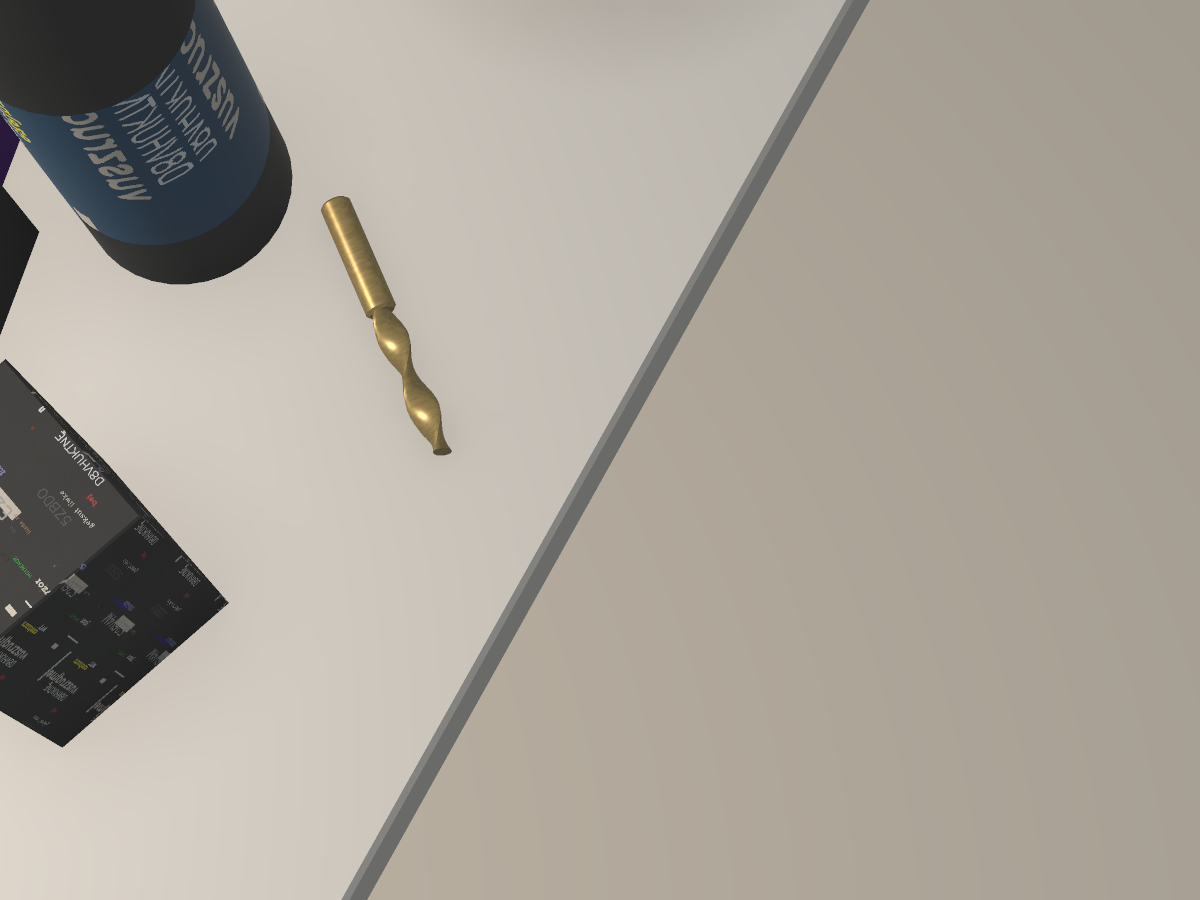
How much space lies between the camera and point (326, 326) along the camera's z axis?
2.982ft

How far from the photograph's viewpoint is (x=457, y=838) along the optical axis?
5.006 ft

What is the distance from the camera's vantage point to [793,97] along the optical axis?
91.9 cm

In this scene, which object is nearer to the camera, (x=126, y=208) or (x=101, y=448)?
(x=126, y=208)

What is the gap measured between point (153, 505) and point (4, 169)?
13.5 centimetres

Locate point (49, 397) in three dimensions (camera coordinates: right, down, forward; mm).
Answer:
(-193, -18, 910)

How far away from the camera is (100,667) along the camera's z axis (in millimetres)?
842

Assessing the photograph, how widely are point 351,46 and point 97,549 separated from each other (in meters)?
0.25

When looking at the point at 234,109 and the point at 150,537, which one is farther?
the point at 234,109

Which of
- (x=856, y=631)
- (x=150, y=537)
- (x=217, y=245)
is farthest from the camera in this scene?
(x=856, y=631)

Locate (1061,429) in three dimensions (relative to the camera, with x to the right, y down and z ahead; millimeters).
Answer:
(278, -12, 1565)

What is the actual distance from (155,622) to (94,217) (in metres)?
0.14

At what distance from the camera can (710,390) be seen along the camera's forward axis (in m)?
1.59

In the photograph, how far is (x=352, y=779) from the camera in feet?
2.83

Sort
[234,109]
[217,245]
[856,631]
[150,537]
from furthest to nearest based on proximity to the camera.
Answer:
1. [856,631]
2. [217,245]
3. [234,109]
4. [150,537]

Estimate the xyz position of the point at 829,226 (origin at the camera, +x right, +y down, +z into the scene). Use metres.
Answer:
(0.143, -0.139, 1.612)

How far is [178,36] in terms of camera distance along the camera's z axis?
772 mm

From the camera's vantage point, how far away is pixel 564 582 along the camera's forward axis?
5.128ft

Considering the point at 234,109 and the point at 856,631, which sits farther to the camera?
the point at 856,631

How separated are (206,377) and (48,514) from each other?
14.5 cm

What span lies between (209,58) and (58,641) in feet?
0.61

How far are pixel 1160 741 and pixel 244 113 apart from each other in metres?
0.84

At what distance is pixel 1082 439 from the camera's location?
61.50 inches
